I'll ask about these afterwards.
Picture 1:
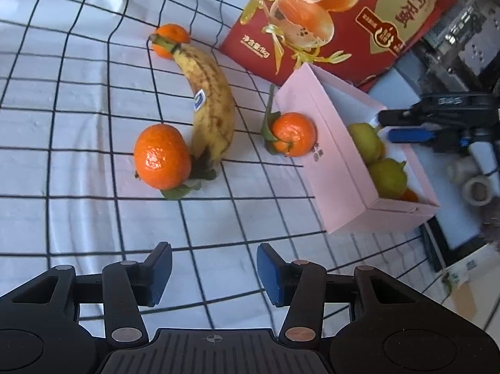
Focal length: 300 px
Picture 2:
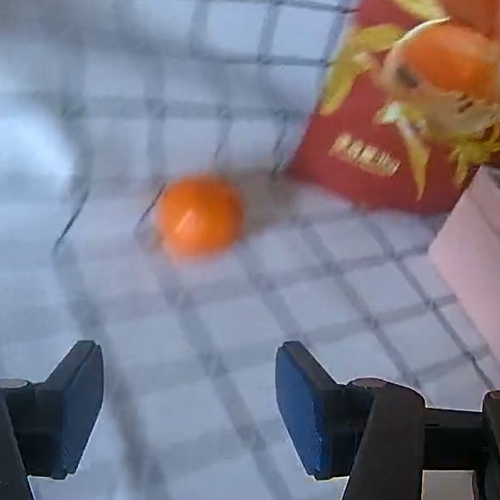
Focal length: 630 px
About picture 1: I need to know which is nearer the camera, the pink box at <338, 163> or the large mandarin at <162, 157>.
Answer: large mandarin
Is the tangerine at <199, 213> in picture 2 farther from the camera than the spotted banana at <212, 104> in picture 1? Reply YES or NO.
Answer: YES
